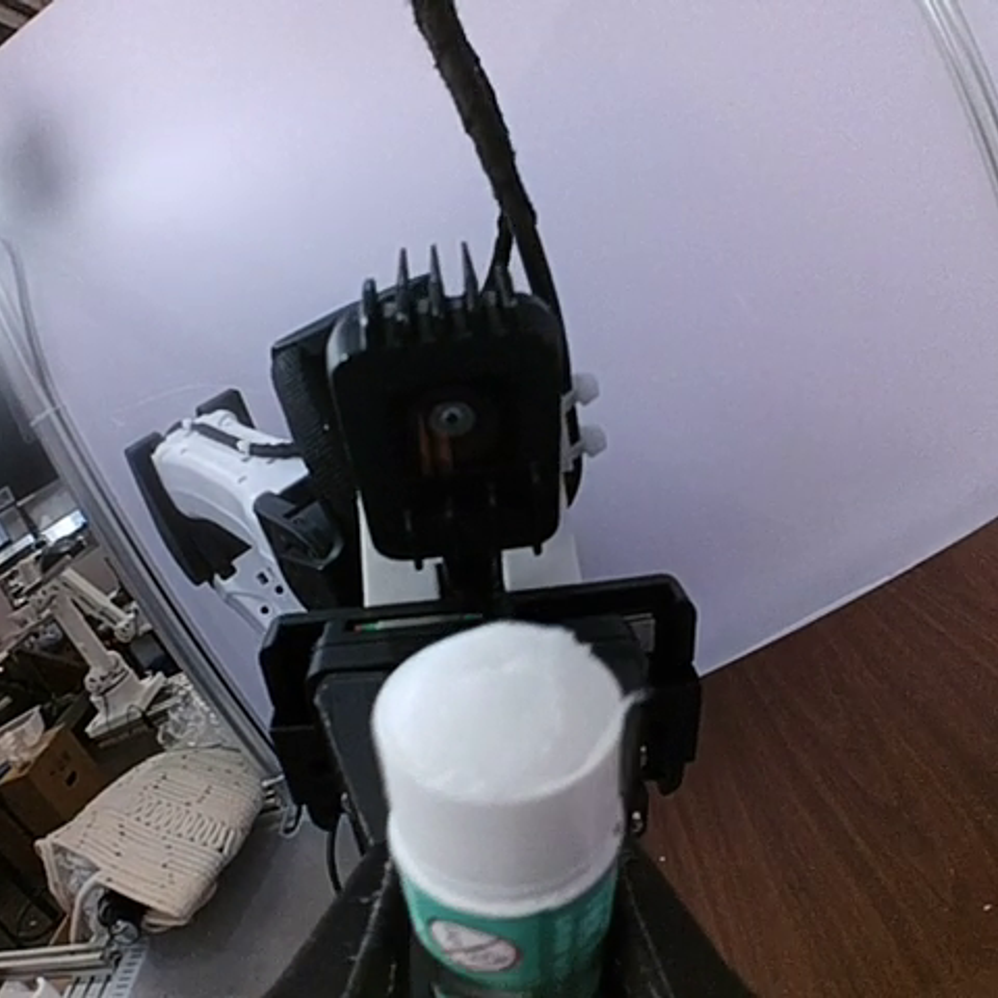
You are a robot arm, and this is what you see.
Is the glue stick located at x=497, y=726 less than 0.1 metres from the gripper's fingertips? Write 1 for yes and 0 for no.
1

